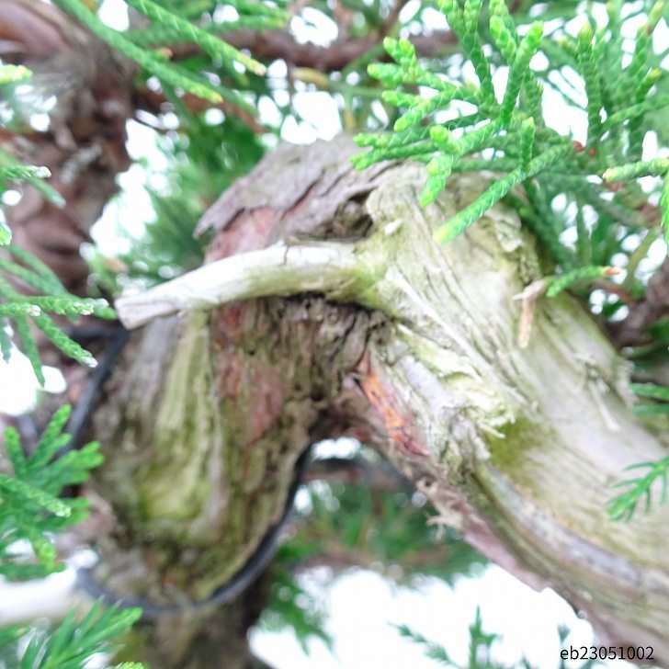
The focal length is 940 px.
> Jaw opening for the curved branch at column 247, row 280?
0.2 inches
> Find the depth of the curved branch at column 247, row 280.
4.4 inches
